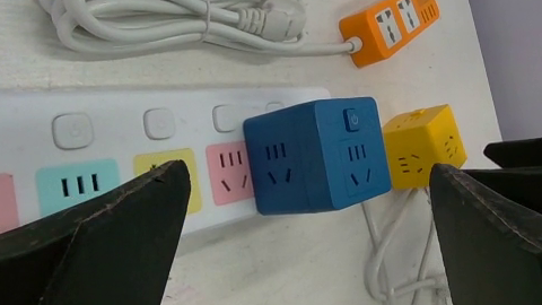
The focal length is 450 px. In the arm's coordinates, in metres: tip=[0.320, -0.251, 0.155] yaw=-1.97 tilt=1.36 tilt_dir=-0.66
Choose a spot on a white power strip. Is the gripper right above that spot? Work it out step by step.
White power strip: at (106, 124)
Going straight down, the gripper lands at: (115, 211)
Gap right in the picture ≈ -0.025 m
Gap up in the picture ≈ 0.034 m
Picture right, in the arm's axes = (cos(yaw), sin(yaw)) = (cos(-1.97), sin(-1.97)) = (-0.389, -0.921)
Picture up, in the arm's axes = (-sin(yaw), cos(yaw)) = (0.921, -0.389)
Move = gap right × picture right + gap up × picture up = -0.025 × (-0.389, -0.921) + 0.034 × (0.921, -0.389) = (0.041, 0.010) m
Goal = tip + move = (0.320, -0.251) + (0.041, 0.010) = (0.361, -0.241) m
Distance to move = √(0.041² + 0.010²) = 0.042 m
Lined up (within 0.02 m)? 0.042 ≥ 0.02, so no
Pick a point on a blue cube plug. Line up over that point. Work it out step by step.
Blue cube plug: at (315, 154)
Going straight down, the gripper lands at: (115, 211)
Gap right in the picture ≈ 0.059 m
Gap up in the picture ≈ 0.029 m
Picture right, in the arm's axes = (cos(yaw), sin(yaw)) = (cos(-1.97), sin(-1.97)) = (-0.389, -0.921)
Picture up, in the arm's axes = (-sin(yaw), cos(yaw)) = (0.921, -0.389)
Move = gap right × picture right + gap up × picture up = 0.059 × (-0.389, -0.921) + 0.029 × (0.921, -0.389) = (0.004, -0.066) m
Goal = tip + move = (0.320, -0.251) + (0.004, -0.066) = (0.324, -0.317) m
Distance to move = √(0.004² + (-0.066)²) = 0.066 m
Lined up already (within 0.02 m)? 0.066 ≥ 0.02, so no
